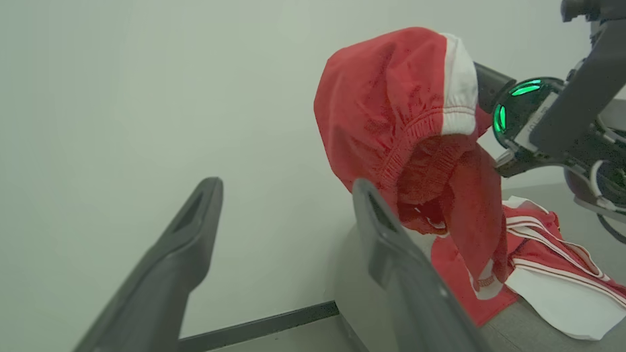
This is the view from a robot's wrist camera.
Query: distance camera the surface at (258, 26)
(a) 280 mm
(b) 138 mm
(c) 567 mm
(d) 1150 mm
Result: c
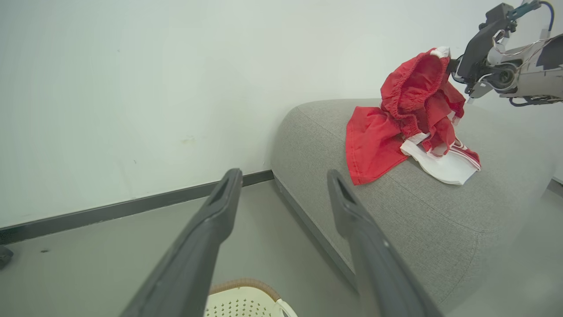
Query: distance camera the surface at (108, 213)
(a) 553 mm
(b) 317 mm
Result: a
